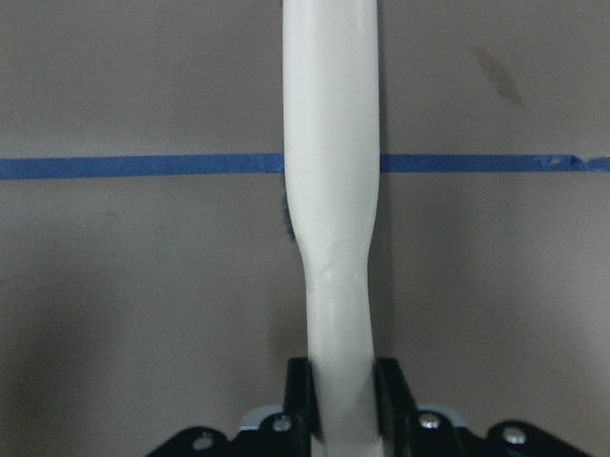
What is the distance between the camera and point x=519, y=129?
About 25.6 cm.
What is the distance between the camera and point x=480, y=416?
About 25.9 cm.
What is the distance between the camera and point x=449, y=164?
About 24.9 cm.
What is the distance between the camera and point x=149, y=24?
About 21.9 cm.
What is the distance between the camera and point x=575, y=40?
About 26.0 cm.
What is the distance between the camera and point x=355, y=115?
About 17.1 cm.
